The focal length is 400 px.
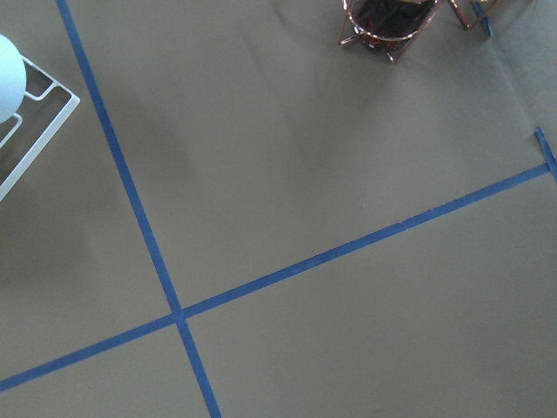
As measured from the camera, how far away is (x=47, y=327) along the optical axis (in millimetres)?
389

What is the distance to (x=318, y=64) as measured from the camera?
41.6cm

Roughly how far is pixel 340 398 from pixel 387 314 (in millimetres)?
91

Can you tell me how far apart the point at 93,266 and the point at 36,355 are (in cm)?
9.9

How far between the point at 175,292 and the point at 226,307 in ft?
0.171

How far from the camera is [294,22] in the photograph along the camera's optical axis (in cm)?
42.0

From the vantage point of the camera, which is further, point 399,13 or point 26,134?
point 26,134

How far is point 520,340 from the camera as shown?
1.281 ft

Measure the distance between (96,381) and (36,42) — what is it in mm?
347

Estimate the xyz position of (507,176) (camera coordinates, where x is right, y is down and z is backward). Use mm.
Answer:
(229, -35, -405)

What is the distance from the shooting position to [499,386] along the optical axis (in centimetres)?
38.7

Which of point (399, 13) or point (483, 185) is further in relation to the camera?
point (483, 185)

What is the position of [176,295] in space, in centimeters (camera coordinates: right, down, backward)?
(-10.0, 8.2, -39.3)

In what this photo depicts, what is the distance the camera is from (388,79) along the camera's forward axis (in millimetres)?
414

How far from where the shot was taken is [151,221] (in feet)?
1.312

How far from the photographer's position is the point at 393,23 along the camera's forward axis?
383 mm

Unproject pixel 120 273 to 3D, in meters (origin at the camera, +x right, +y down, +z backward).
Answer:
(-0.154, 0.061, -0.395)

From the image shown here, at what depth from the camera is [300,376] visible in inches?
15.26

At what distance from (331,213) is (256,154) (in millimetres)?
96

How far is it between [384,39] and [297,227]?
20.0 cm
